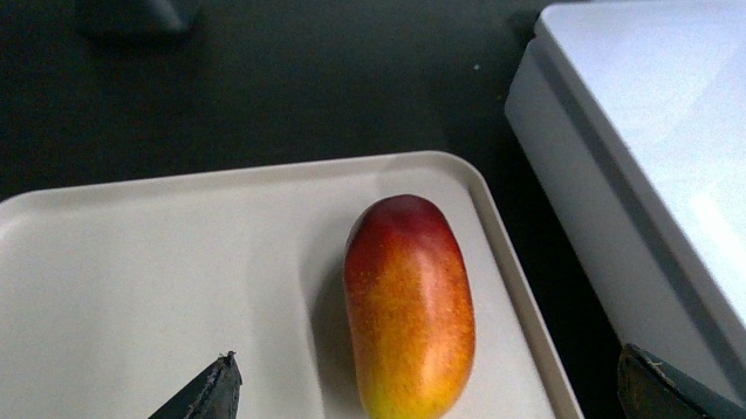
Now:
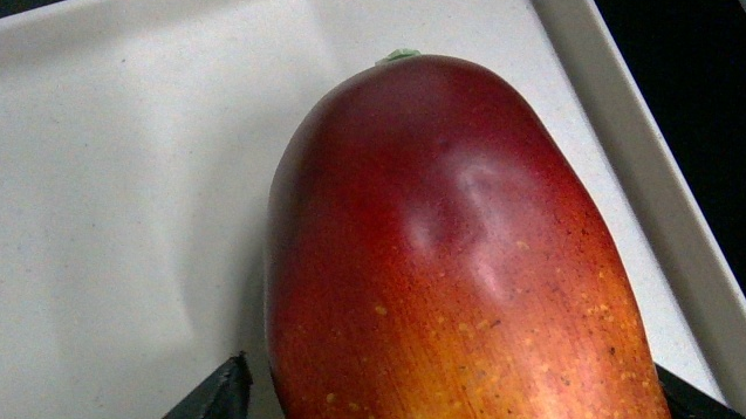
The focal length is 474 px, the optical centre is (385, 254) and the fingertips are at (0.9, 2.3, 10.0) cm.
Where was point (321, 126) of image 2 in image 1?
[371, 209]
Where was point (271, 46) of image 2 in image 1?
[355, 192]
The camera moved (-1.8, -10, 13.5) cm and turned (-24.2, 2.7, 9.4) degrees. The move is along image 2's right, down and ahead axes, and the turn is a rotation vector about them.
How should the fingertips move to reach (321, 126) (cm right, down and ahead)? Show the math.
In image 1: (371, 209)
Lens distortion: small
Without the rotation = (371, 209) rotated by (24.2, -2.7, -9.4) degrees = (318, -9)
Parallax in y = -9 − 126 = -135 px
Pixels from centre = -9 − 254 = -263 px
Depth = (focal length × move down − pixels from centre × move ahead) / parallax = (474 × (-10) − (-263) × 13.5) / (-135) = (-4740 − (-3550.5)) / (-135) = -1189.5 / (-135) = 8.8 cm
Right of the camera = (x − centre x) × depth / focal length = (321 − 385) × 8.8 / 474 = -1.2 cm
Down from the camera = (y − centre y) × depth / focal length = (126 − 254) × 8.8 / 474 = -2.4 cm
Offset = (right, down, depth) − fingertips = (-1.2, -2.4, 8.8) − (0.9, 2.3, 10.0) = (-2.1, -4.7, -1.2) cm
Is that point where the fingertips would close? no
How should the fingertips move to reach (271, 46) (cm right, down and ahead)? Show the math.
In image 1: (355, 192)
Lens distortion: small
Without the rotation = (355, 192) rotated by (24.2, -2.7, -9.4) degrees = (296, -29)
Parallax in y = -29 − 46 = -75 px
Pixels from centre = -29 − 254 = -283 px
Depth = (focal length × move down − pixels from centre × move ahead) / parallax = (474 × (-10) − (-283) × 13.5) / (-75) = (-4740 − (-3820.5)) / (-75) = -919.5 / (-75) = 12.3 cm
Right of the camera = (x − centre x) × depth / focal length = (271 − 385) × 12.3 / 474 = -3.0 cm
Down from the camera = (y − centre y) × depth / focal length = (46 − 254) × 12.3 / 474 = -5.4 cm
Offset = (right, down, depth) − fingertips = (-3.0, -5.4, 12.3) − (0.9, 2.3, 10.0) = (-3.9, -7.7, 2.3) cm
Is that point where the fingertips would close? no
